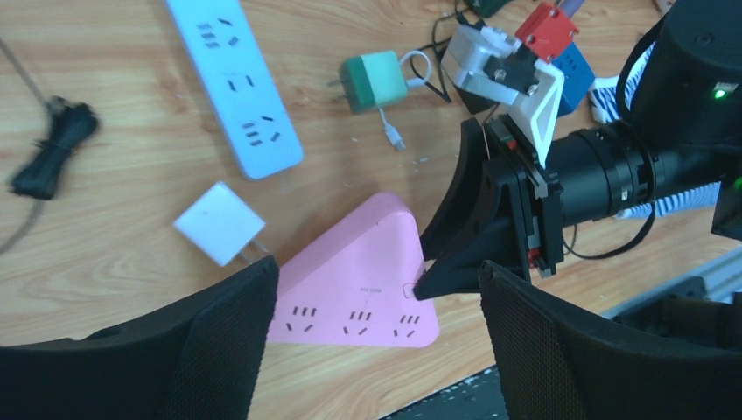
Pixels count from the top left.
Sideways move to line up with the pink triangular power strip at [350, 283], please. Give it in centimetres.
For the pink triangular power strip at [350, 283]: 1.9 cm to the left.
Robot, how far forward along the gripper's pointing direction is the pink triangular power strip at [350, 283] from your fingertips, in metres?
That'd be 0.047 m.
